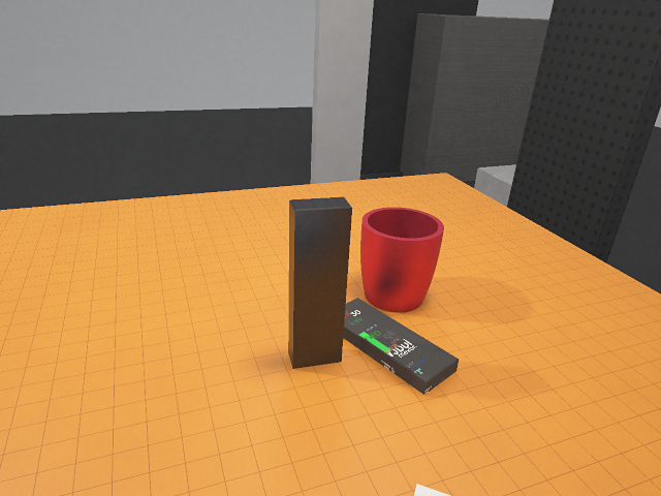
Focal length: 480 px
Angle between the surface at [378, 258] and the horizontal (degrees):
87°
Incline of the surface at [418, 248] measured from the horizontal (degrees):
89°
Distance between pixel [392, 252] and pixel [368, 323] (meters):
0.053 metres
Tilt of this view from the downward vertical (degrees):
63°
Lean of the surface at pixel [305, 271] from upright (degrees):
0°
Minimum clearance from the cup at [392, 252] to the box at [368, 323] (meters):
0.011 metres
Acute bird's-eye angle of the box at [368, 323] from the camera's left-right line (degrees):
48°
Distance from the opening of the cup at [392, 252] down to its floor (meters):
0.061 metres
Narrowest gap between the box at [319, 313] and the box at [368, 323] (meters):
0.011 metres
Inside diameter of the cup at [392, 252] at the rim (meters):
0.053 metres
